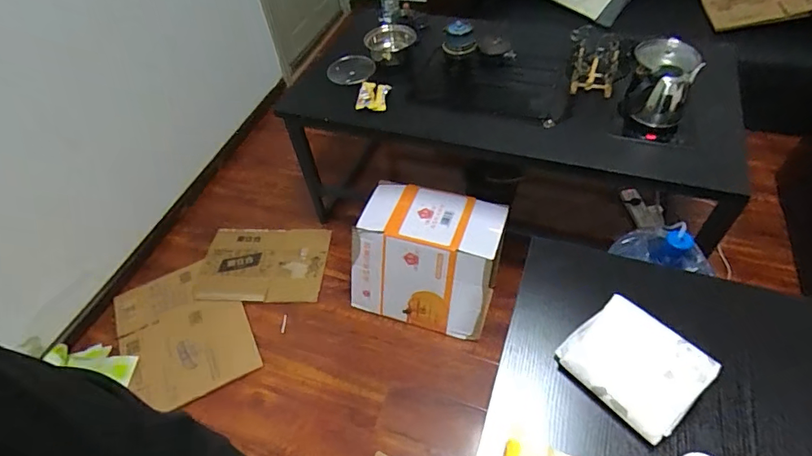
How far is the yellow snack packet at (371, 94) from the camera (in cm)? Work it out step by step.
Edges: (355, 104), (386, 109)
Physical span ≈ 9.2 cm
Apparent span = √((386 - 355)² + (109 - 104)²) = 31 px
Focal length ≈ 450 px
Depth = focal length · physical span / apparent span = 450 · 9.2 / 31 = 133.5 cm
